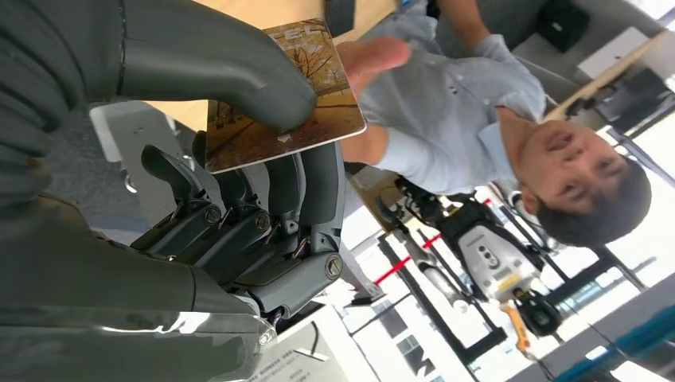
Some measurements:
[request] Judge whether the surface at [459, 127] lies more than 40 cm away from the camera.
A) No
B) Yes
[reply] B
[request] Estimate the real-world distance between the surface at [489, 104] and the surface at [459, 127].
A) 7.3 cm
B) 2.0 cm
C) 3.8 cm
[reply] A
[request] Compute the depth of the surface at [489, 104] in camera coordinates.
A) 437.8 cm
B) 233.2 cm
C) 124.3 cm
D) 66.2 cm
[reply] D
